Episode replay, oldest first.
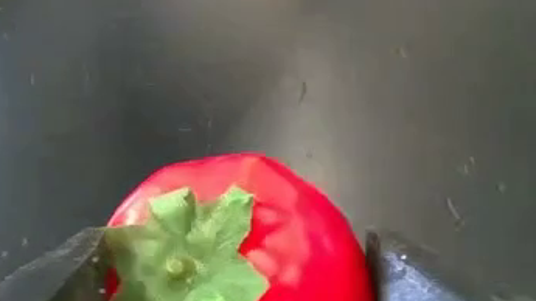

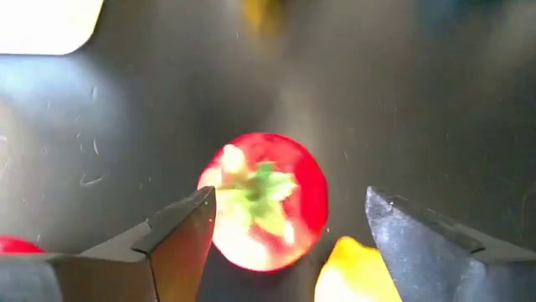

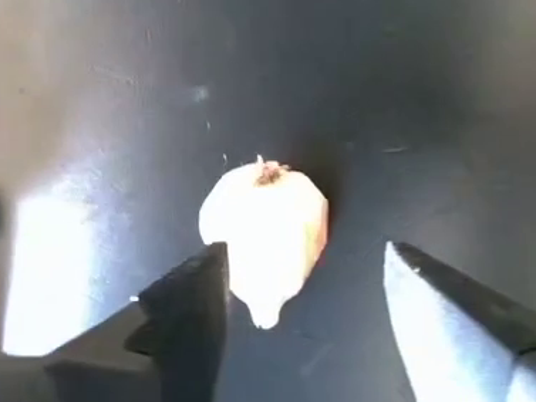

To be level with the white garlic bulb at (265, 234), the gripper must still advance 0.031 metres.
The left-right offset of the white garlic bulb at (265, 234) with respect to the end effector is 0.012 metres to the left.
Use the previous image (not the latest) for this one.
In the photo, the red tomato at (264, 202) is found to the left of the gripper.
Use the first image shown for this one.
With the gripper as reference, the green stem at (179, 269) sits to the left.
